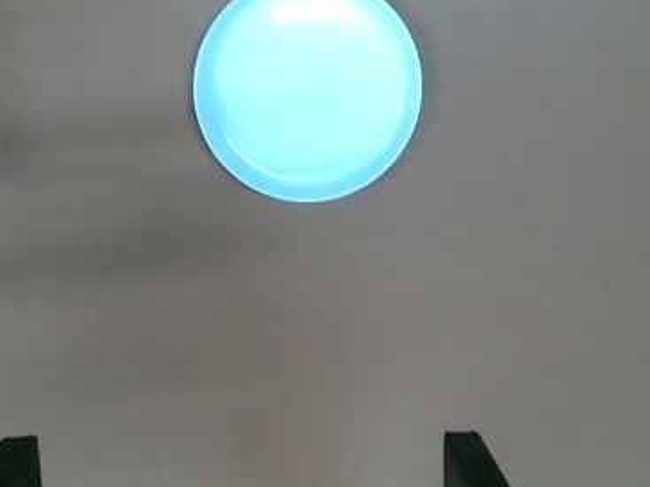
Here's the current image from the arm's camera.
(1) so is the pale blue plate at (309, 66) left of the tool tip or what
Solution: No
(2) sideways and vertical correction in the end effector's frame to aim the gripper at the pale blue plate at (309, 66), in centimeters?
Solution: 3.2 cm to the right / 12.1 cm up
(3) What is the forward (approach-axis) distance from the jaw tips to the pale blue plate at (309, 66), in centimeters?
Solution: About 42.1 cm
